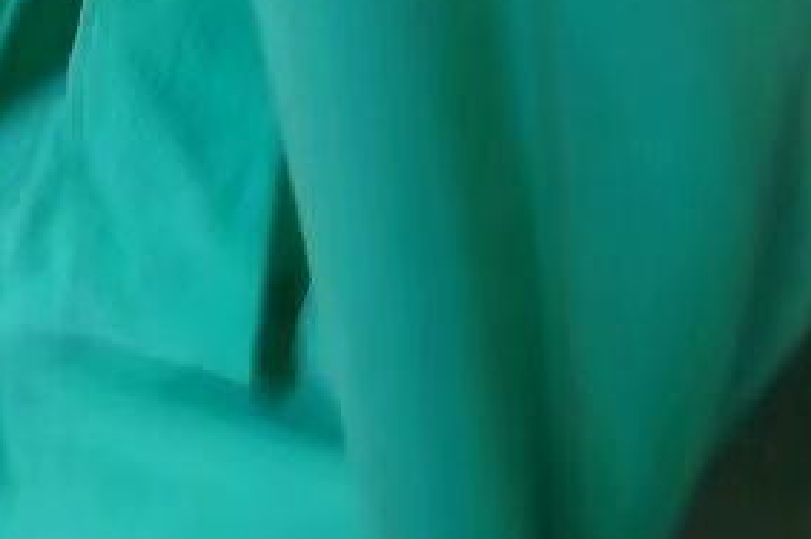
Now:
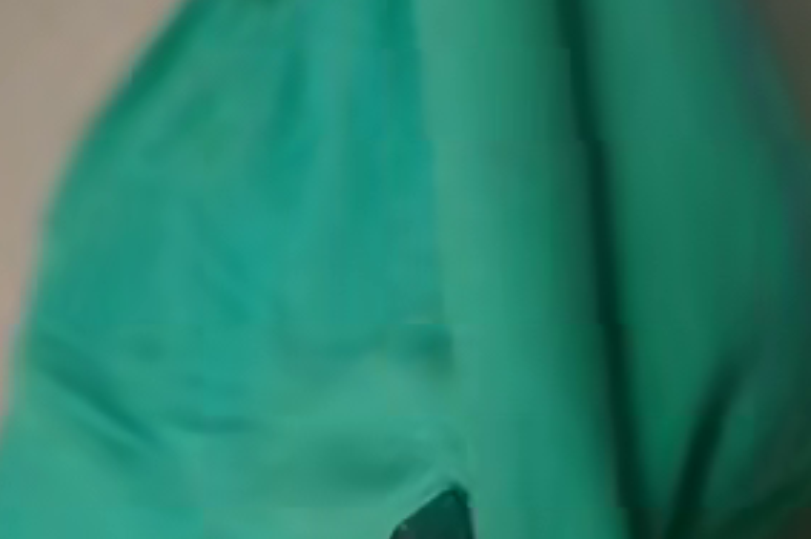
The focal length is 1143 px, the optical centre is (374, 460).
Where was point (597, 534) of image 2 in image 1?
moved
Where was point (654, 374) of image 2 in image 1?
moved
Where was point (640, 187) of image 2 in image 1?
moved
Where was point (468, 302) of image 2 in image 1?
moved
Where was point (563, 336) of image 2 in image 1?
moved
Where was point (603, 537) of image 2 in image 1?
moved
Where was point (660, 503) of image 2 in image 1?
on the gripper
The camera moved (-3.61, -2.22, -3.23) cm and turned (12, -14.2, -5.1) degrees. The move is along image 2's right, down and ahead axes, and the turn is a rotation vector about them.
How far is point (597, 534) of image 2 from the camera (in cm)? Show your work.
In image 1: it moved, so can't triangulate
Depth ≈ 6.5 cm
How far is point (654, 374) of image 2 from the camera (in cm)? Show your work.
In image 1: it moved, so can't triangulate
Depth ≈ 7.2 cm
